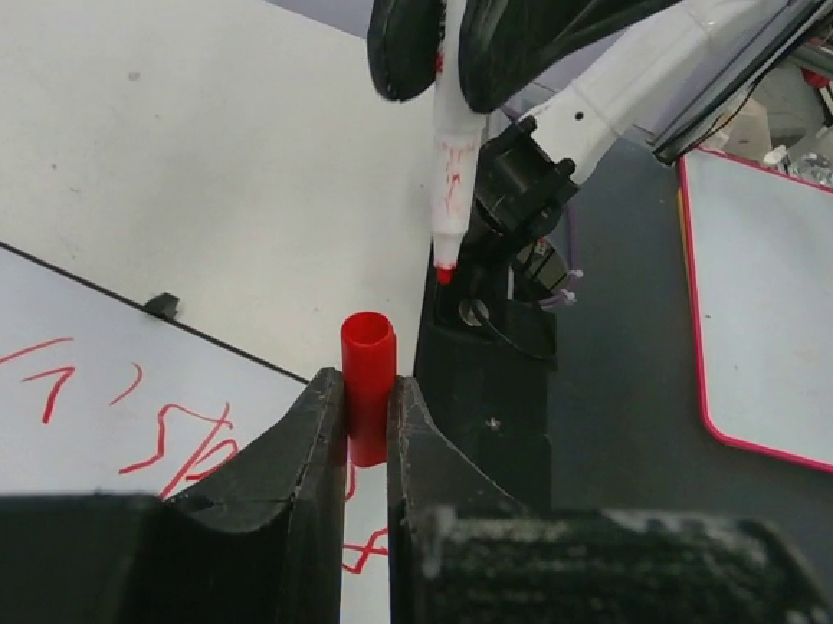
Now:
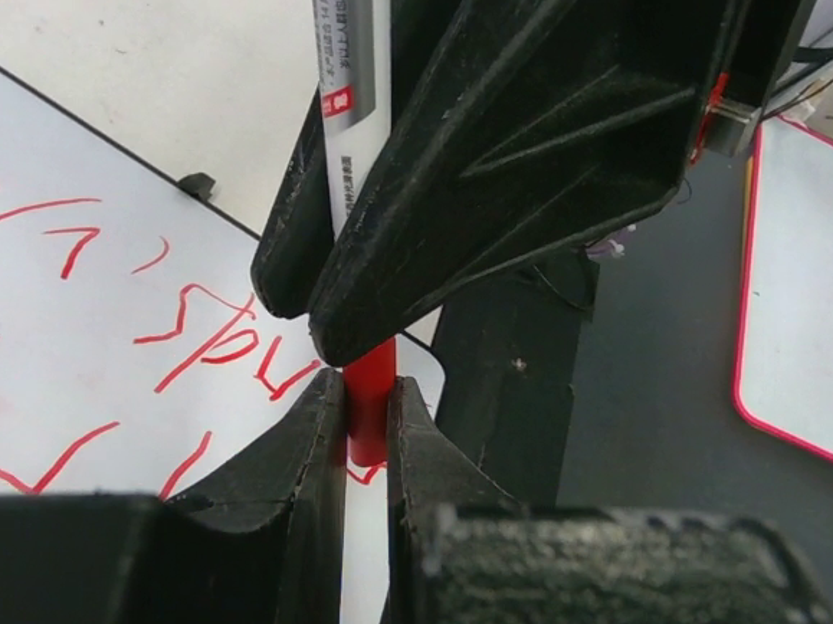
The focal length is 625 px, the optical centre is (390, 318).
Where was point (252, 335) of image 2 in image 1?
[231, 445]
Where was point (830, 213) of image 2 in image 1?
[762, 229]
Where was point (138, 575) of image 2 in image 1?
on the gripper
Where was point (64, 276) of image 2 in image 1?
[45, 420]
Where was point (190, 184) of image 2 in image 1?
[156, 306]
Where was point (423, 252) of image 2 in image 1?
moved
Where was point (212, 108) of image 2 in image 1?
[167, 229]
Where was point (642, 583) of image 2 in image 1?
on the gripper
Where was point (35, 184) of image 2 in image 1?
[8, 334]
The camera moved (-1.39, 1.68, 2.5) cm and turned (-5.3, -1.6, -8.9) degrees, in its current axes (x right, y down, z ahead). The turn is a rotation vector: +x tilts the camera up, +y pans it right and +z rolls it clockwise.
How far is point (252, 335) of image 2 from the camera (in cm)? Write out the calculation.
Same point in image 1: (231, 445)
Lens distortion: small
With the camera's turn undone = (231, 445) rotated by (5.3, 1.6, 8.9) degrees = (238, 361)
Shift in y = 361 - 335 = 26 px
Pixels from centre = 361 - 318 = 43 px
Depth = (focal length * move down - pixels from centre * move ahead) / shift = (625 * 1.68 - 43 * 2.5) / 26 = (1050 - 107.5) / 26 = 942.5 / 26 = 36.2 cm
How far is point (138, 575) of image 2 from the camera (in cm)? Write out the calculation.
Same point in image 1: it moves with the camera, so can't triangulate
Depth by eye: about 3.5 cm
